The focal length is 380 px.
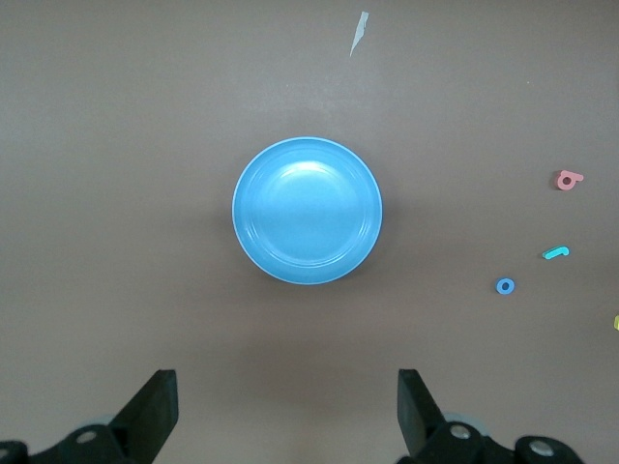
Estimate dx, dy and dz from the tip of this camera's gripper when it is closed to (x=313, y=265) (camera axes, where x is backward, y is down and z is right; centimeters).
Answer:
(-35.9, -2.2, 1.2)

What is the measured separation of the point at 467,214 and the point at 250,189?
30.1 centimetres

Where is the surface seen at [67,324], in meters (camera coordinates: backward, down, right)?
(-0.563, 0.133, -0.371)

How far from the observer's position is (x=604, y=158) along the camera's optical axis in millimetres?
499

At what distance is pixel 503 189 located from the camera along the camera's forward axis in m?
0.51

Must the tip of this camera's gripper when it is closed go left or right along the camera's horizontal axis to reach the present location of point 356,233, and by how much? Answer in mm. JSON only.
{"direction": "right", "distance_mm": 70}

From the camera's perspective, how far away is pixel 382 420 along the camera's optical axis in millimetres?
593

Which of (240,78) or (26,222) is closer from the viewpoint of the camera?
(240,78)

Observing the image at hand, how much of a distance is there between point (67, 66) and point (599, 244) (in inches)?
30.00

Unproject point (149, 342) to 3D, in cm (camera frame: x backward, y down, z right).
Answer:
(-56.8, 16.2, -24.8)

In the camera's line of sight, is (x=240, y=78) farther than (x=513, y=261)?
No

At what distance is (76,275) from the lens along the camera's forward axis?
0.55 metres

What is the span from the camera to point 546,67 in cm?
47.6

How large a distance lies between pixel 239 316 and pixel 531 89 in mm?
506

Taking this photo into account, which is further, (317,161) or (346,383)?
(346,383)

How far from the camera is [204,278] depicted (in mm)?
544

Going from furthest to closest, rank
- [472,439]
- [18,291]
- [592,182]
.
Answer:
[18,291], [592,182], [472,439]

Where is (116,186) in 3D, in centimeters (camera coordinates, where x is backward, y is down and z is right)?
(-51.6, -7.0, -27.1)

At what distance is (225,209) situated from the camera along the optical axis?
1.712 ft

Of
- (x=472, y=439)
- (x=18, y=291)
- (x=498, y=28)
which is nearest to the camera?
(x=472, y=439)

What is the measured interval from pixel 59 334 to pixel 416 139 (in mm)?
598

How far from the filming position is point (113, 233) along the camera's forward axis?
1.742 ft

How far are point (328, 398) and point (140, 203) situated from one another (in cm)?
40.5

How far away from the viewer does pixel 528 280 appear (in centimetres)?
53.9

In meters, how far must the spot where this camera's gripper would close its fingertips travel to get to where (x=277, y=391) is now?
0.46

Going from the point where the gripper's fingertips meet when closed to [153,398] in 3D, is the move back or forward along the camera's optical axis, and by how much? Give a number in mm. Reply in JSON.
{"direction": "back", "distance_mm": 37}

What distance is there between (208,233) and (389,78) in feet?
1.05
